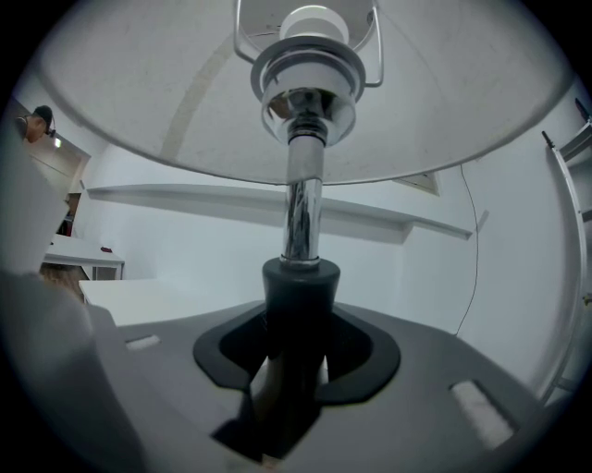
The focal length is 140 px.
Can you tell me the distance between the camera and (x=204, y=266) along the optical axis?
779 millimetres

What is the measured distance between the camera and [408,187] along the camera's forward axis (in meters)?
0.70

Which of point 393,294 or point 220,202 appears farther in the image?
point 220,202

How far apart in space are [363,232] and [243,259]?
0.73 metres

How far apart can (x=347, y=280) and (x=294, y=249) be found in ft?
2.54

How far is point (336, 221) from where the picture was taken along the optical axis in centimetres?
80.6

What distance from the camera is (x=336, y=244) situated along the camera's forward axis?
2.573 ft

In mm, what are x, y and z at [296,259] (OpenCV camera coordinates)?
(-1, 14, 74)

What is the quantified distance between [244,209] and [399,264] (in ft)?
3.40

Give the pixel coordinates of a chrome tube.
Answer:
(303, 209)

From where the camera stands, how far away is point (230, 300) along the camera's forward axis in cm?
73.8

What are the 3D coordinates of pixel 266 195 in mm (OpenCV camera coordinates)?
(-181, -213, 761)

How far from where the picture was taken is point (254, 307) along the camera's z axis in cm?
8.7

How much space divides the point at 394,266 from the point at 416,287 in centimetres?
21.2

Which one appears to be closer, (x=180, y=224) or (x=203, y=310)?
(x=203, y=310)

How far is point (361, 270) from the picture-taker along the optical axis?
0.76m

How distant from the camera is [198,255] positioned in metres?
0.79

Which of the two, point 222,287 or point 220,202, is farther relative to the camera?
point 220,202
